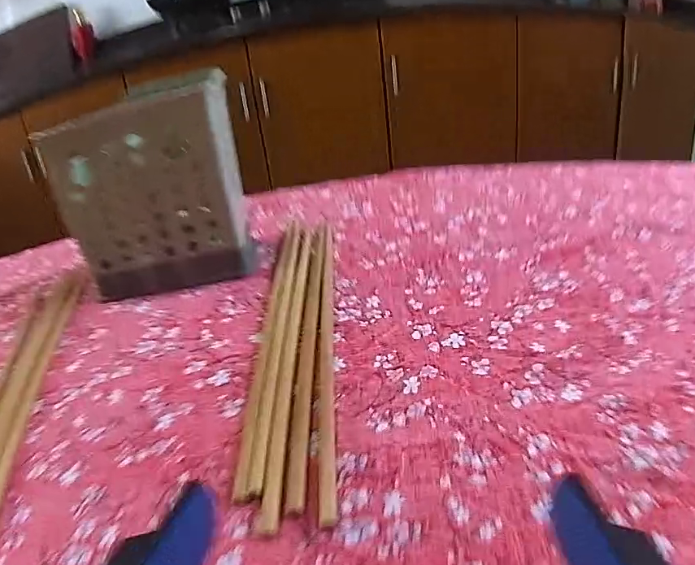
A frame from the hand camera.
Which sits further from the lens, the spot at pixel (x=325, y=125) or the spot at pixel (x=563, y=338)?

The more distant is the spot at pixel (x=325, y=125).

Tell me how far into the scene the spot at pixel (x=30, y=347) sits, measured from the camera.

Roughly 319mm from the viewpoint.

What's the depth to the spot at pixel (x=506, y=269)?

Roughly 328mm from the viewpoint.

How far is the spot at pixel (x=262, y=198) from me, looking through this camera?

Somewhere near 477mm.

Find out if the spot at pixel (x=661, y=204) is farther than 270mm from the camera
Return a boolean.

true

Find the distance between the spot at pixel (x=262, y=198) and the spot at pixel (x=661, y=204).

That's roughly 382mm.

